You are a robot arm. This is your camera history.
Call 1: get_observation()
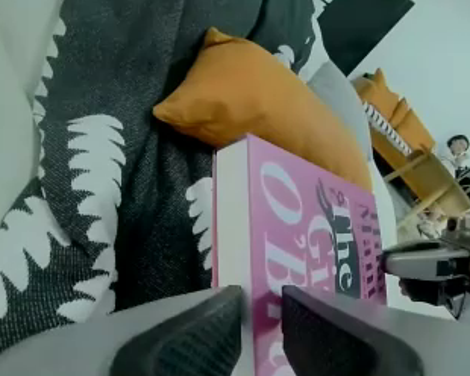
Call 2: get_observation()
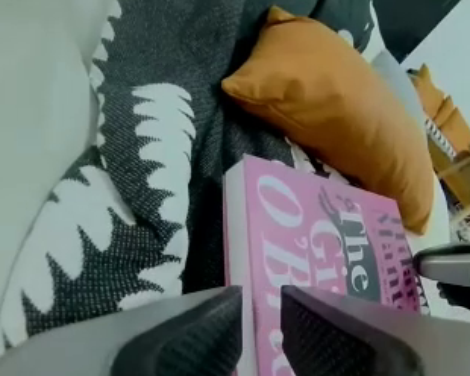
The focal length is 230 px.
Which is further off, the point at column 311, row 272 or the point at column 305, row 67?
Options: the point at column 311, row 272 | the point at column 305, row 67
the point at column 305, row 67
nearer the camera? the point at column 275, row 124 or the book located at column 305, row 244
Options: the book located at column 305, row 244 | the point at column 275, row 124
the book located at column 305, row 244
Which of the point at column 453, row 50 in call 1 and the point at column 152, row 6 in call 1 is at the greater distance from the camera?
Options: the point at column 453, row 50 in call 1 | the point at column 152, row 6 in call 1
the point at column 453, row 50 in call 1
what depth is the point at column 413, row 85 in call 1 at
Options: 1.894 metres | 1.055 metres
1.894 metres
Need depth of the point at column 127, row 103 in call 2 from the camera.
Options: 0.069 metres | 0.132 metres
0.132 metres
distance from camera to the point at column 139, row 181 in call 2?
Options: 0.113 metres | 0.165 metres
0.113 metres
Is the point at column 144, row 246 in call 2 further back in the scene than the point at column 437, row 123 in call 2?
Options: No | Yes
No
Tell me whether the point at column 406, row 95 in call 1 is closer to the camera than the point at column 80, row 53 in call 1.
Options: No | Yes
No
